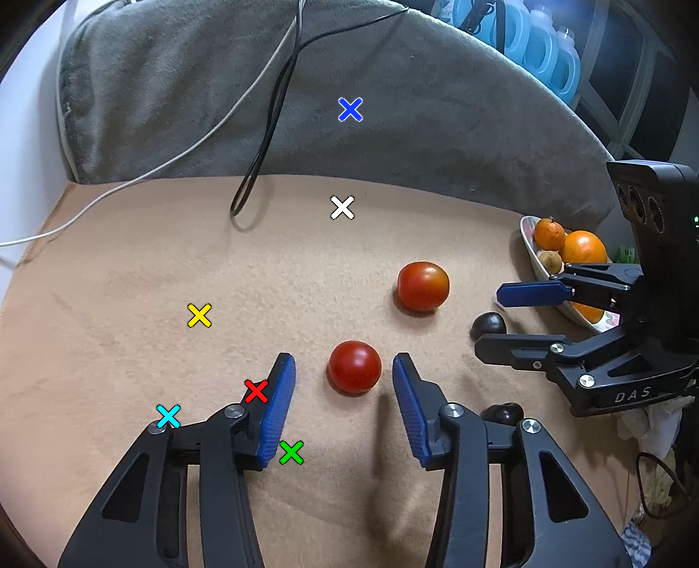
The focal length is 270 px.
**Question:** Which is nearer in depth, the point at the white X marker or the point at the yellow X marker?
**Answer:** point at the yellow X marker

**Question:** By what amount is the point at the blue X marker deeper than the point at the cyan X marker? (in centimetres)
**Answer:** 10.4

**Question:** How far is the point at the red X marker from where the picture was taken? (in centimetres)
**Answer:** 8.8

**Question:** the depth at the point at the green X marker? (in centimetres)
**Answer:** 10.0

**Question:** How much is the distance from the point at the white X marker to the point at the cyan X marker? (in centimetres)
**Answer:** 19.5

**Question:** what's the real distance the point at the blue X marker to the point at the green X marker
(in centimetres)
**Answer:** 24.9

